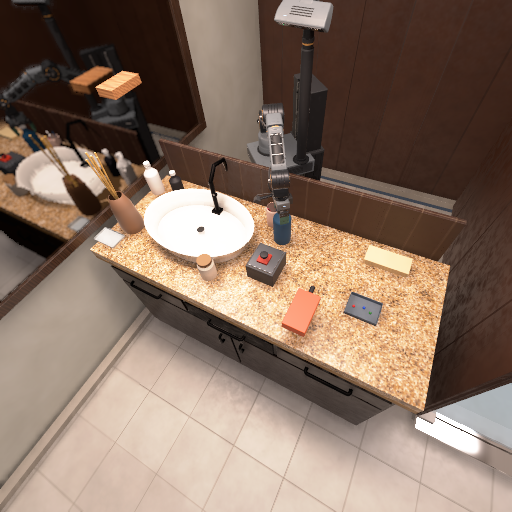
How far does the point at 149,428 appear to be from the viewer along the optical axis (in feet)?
5.758

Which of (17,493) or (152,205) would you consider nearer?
(152,205)

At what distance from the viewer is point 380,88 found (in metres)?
2.204

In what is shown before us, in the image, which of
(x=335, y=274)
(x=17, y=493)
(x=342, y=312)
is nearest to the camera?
(x=342, y=312)

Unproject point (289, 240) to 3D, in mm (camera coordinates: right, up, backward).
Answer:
(162, 75, -1392)

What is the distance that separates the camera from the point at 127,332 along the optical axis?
2.081 m

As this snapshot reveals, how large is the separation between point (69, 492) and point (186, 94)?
94.32 inches

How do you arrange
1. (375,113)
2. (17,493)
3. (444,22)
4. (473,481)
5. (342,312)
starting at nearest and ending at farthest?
(342,312) → (473,481) → (17,493) → (444,22) → (375,113)

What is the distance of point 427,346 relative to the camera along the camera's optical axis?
1.072m

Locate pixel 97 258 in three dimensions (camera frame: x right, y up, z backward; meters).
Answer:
(-0.916, -0.014, -1.664)

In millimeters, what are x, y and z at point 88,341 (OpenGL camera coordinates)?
(-1061, -541, -1823)

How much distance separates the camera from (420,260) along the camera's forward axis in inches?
50.89

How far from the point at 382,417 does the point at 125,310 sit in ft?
5.885

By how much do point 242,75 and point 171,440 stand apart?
264.4 cm

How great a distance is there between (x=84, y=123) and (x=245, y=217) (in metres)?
0.834

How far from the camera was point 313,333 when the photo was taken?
113.3 centimetres

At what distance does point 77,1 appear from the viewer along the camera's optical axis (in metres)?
1.106

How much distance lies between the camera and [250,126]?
8.873ft

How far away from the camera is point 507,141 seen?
5.711 ft

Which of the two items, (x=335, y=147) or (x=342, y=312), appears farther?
(x=335, y=147)

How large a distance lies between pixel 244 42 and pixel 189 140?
95.9 centimetres

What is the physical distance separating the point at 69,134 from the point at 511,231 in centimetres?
196.6

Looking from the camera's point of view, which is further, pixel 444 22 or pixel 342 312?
pixel 444 22
